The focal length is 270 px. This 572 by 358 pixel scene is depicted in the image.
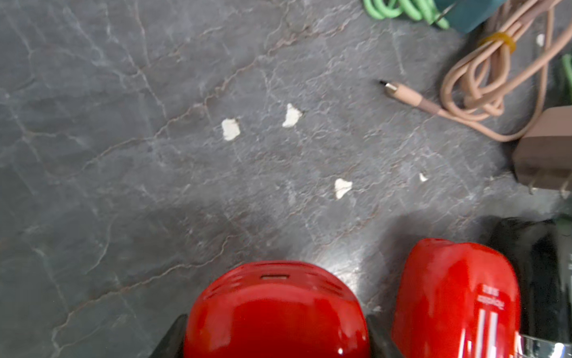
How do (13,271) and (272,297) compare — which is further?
(13,271)

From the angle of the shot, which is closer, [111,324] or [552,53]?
[111,324]

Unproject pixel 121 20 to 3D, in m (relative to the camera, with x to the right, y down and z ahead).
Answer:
(-0.065, -0.059, 0.105)

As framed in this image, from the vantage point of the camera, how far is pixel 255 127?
119mm

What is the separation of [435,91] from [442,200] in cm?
5.7

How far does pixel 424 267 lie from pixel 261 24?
12.6 cm

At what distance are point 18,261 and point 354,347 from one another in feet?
0.366

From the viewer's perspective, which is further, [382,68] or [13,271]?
[382,68]

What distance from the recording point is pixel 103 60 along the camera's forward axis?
0.336ft

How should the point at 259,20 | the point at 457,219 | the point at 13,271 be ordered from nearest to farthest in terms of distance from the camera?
the point at 13,271, the point at 259,20, the point at 457,219

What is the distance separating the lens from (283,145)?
0.123m

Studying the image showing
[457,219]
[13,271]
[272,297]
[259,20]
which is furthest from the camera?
[457,219]

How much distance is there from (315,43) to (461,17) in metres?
0.077

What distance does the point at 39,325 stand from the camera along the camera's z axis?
9.1 centimetres

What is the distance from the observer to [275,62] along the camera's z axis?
12.4 centimetres

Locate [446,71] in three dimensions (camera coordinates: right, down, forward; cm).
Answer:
(9.0, -5.7, 15.6)

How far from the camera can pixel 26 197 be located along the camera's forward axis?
92 millimetres

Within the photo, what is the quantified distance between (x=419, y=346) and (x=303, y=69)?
0.406 feet

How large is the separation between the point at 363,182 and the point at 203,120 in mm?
80

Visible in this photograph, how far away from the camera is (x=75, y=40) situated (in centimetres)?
10.0

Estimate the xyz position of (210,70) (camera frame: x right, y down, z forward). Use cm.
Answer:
(-3.2, -4.3, 11.5)

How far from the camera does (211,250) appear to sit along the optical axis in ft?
0.363

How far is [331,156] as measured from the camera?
0.130m
